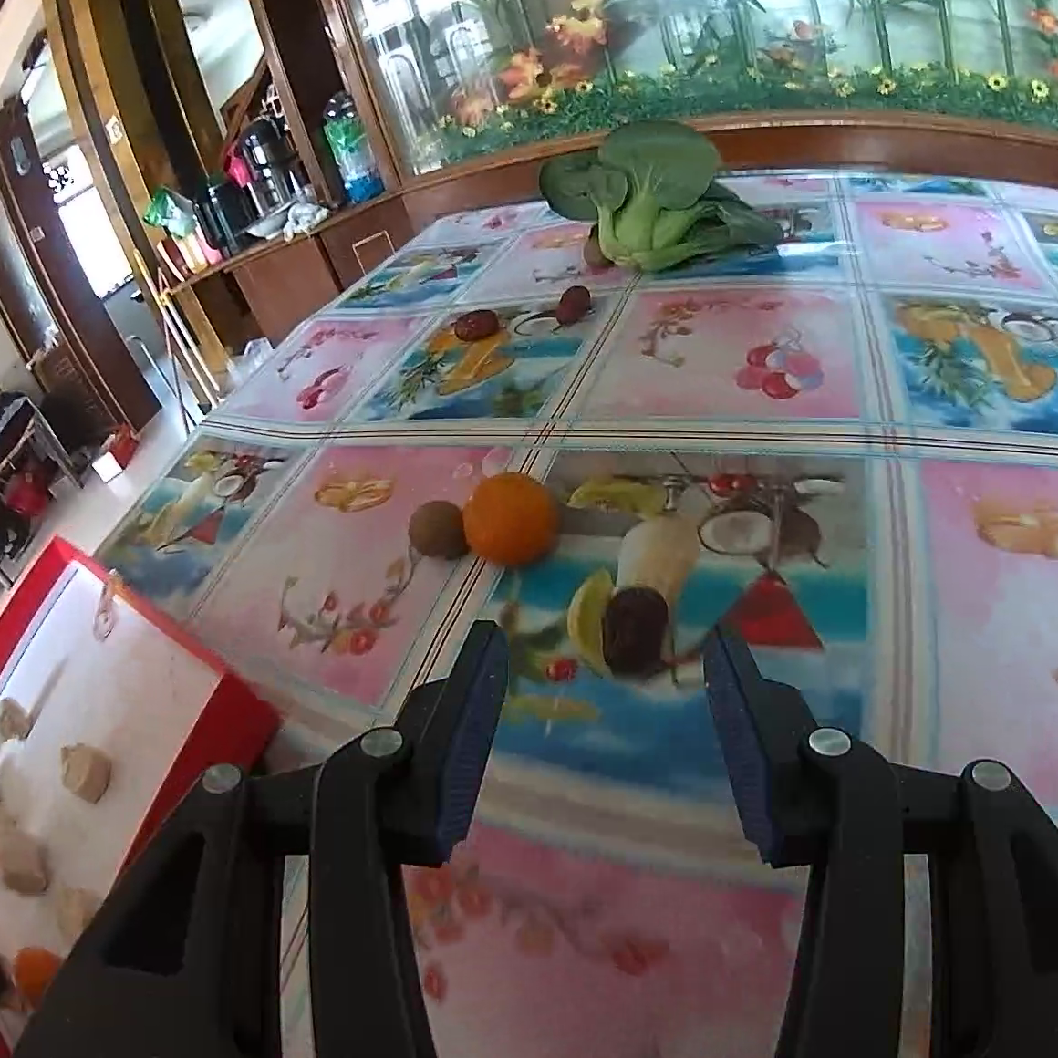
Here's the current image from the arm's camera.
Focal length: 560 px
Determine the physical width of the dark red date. 18 mm
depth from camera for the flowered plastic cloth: 134 mm
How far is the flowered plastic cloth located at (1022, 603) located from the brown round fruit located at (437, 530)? 197 mm
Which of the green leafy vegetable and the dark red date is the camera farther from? The green leafy vegetable
